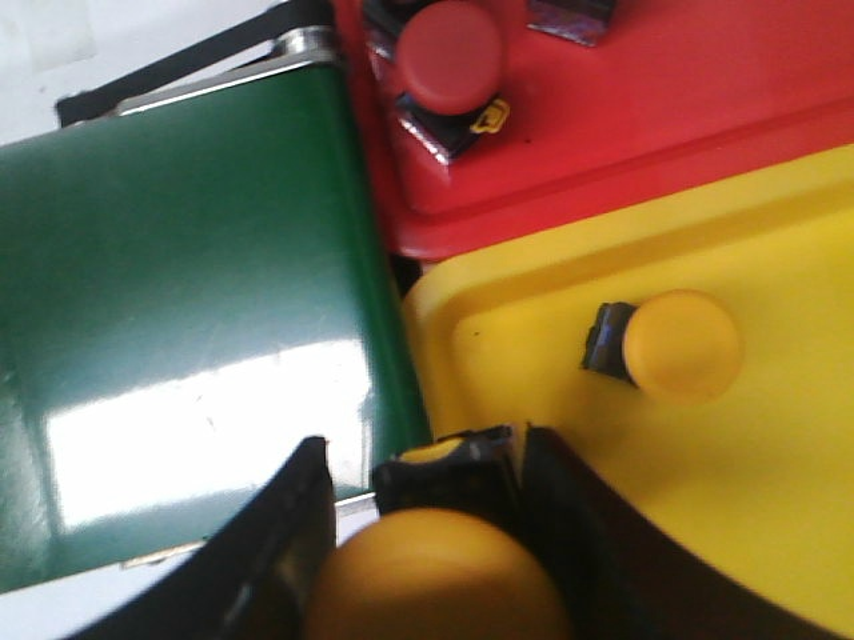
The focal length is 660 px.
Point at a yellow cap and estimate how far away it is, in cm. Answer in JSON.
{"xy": [683, 352], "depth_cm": 21.4}
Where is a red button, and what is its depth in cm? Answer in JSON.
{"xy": [449, 56], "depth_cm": 22.6}
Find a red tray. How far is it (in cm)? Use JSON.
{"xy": [698, 92], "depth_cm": 29.9}
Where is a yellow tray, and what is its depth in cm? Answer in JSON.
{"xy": [742, 474], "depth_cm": 28.3}
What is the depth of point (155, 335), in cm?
23.0
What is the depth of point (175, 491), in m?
0.225
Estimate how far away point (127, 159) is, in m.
0.235
